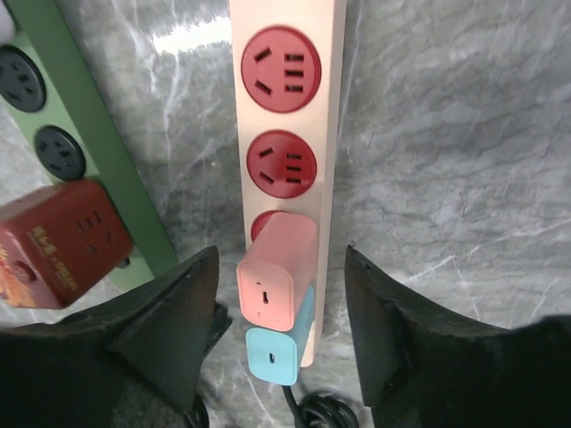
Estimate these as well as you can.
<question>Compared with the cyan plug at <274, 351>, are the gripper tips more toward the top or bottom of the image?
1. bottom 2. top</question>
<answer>2</answer>
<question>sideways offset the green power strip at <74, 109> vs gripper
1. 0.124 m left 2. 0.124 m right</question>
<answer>1</answer>
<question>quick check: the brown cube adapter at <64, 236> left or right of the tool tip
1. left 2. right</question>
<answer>1</answer>
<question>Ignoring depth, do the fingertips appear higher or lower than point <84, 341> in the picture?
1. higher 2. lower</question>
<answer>1</answer>
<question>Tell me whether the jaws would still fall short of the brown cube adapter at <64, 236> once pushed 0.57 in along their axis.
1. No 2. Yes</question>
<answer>2</answer>
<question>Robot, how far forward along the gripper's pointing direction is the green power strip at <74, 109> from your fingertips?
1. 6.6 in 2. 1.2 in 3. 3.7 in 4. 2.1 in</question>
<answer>3</answer>
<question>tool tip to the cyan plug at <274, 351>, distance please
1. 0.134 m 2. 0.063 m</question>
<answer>2</answer>
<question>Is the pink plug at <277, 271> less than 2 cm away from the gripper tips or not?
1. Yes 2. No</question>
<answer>1</answer>
